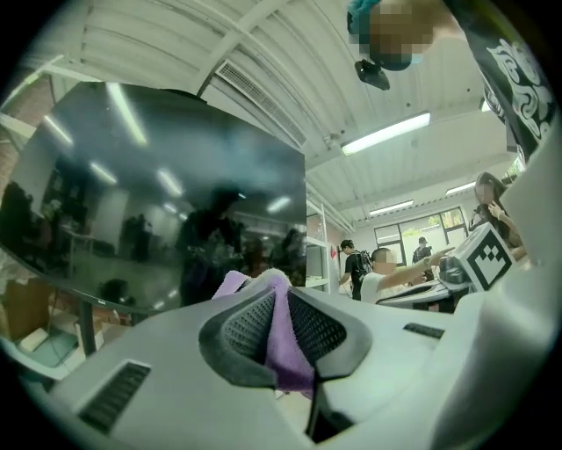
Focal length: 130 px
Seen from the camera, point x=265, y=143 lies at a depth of 51.6 cm.
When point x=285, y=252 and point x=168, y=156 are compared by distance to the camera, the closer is point x=168, y=156.
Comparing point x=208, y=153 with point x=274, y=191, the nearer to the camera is point x=208, y=153.
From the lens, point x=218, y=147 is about 38.0 cm away.
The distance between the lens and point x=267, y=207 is 46.1 cm.
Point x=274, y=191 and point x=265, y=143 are 22.3 cm apart.
